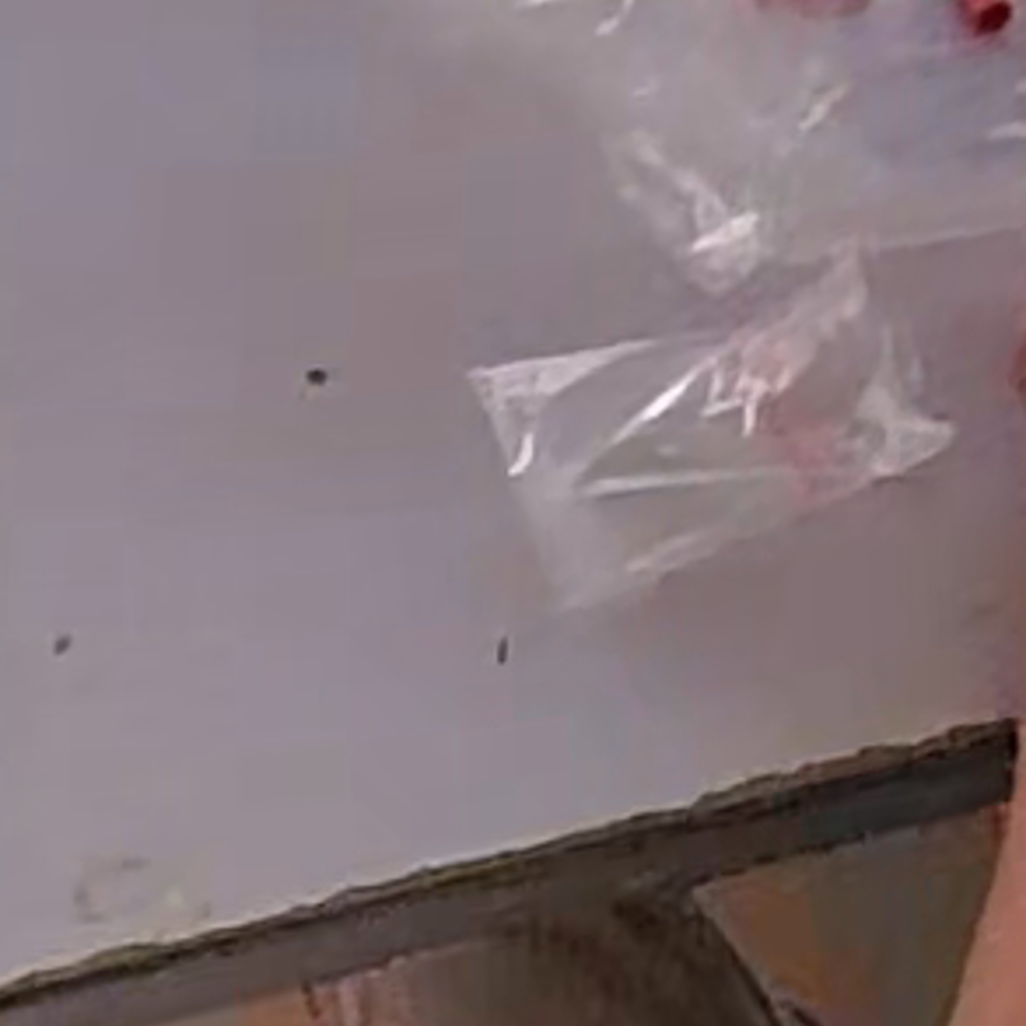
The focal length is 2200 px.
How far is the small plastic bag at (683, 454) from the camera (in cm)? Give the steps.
Opposite edges: (512, 500), (908, 351)
Physical span ≈ 10.5 cm
Span in the image = √((908 − 512)² + (500 − 351)²) = 423 px
Distance = focal length × physical span / span in the image = 2200 × 10.5 / 423 = 54.6 cm
